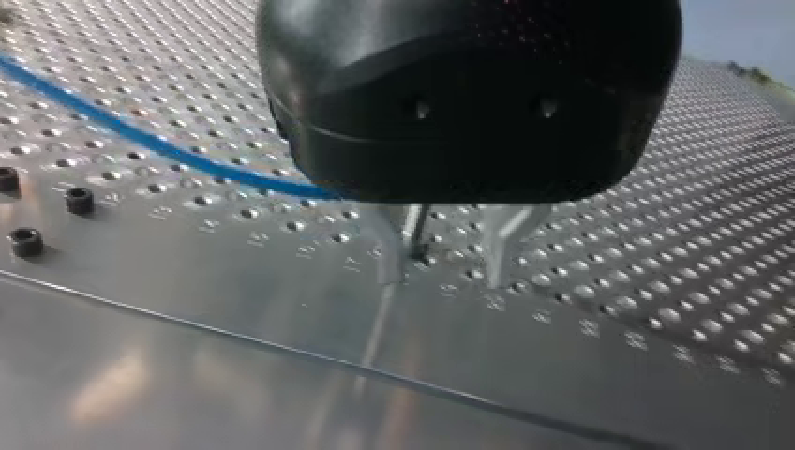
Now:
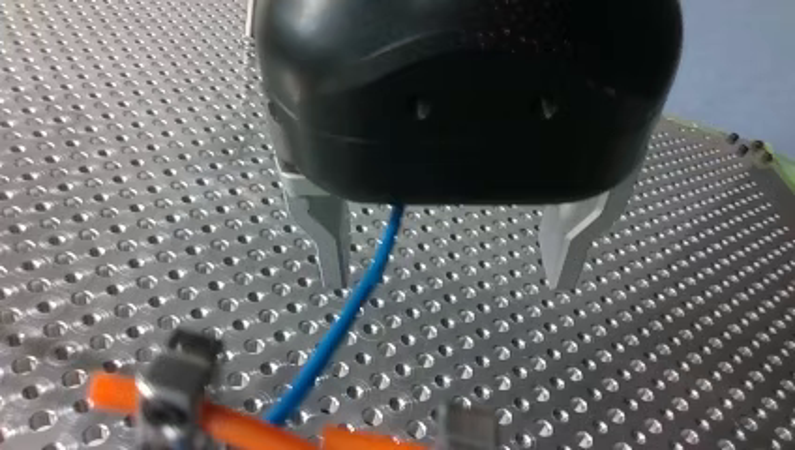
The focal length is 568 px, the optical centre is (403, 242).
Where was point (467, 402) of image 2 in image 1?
hidden
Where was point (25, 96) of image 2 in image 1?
out of view
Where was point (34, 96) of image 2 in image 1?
out of view
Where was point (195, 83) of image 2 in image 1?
out of view
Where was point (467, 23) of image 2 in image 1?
on the gripper
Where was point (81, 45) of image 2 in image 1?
out of view
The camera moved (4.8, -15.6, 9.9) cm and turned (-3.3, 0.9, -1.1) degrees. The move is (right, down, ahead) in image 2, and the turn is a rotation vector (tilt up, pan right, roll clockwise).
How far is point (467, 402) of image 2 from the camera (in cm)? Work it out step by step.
Same point in image 1: hidden, so can't triangulate
Estimated depth ≈ 27.2 cm
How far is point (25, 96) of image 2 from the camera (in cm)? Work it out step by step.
Same point in image 1: out of view, so can't triangulate
Estimated depth ≈ 37.1 cm
